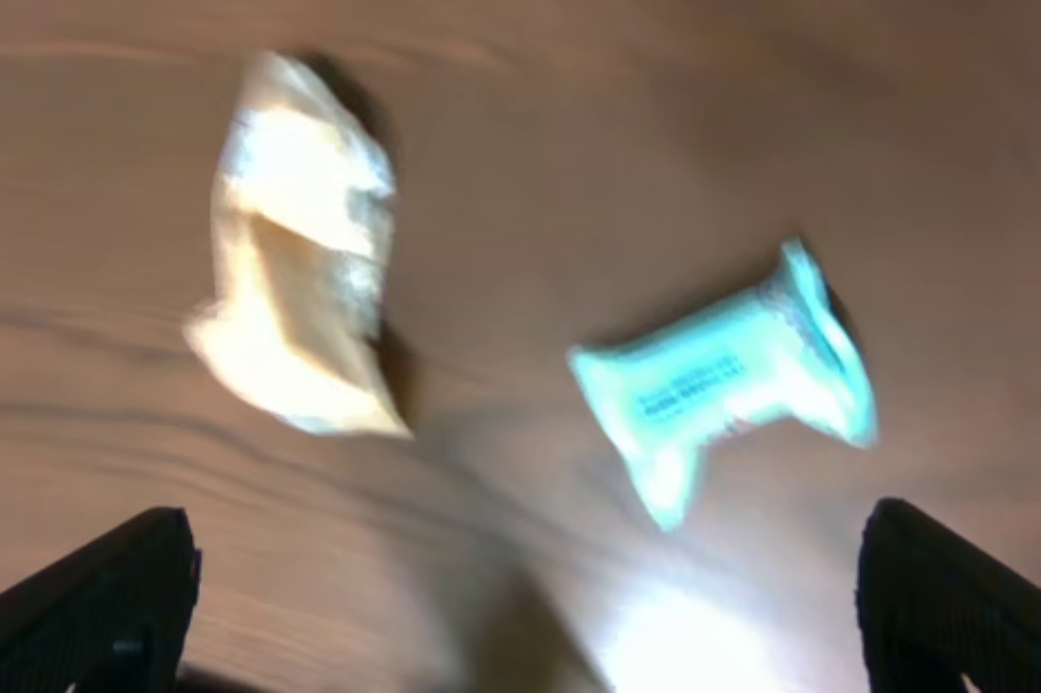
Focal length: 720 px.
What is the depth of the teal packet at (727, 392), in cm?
31.9
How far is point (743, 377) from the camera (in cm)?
31.5
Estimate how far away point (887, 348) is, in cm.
34.0
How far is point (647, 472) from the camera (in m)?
0.330
